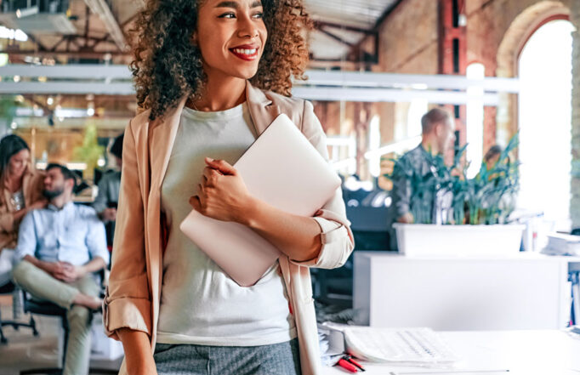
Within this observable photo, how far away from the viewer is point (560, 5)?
695cm

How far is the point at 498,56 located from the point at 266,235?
7.73m

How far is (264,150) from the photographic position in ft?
3.46

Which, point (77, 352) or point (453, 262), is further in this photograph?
point (77, 352)

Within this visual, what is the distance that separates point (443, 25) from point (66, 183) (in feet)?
22.1

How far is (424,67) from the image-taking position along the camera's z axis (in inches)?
411

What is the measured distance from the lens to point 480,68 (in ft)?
26.0

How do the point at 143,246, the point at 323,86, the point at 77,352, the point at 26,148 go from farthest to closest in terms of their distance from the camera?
1. the point at 323,86
2. the point at 26,148
3. the point at 77,352
4. the point at 143,246

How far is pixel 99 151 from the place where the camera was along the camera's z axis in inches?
665

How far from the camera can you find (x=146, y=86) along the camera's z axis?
1.21 m

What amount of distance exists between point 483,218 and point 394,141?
8.87 meters

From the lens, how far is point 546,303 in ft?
9.70

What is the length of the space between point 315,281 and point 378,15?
9.11 meters

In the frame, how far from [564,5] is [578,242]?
12.2 ft

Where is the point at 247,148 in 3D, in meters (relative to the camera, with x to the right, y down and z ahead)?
(-0.07, -0.07, 1.12)

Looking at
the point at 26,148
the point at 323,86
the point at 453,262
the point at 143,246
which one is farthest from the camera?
the point at 323,86

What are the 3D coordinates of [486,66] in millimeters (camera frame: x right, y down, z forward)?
(2469, -1514, 8468)

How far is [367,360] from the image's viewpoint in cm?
153

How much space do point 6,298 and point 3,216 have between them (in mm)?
4156

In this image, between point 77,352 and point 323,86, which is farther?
point 323,86

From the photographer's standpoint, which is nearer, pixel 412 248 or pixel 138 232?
pixel 138 232

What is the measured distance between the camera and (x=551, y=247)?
4.16 m

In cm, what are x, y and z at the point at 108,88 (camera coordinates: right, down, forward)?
(-222, -122, 800)
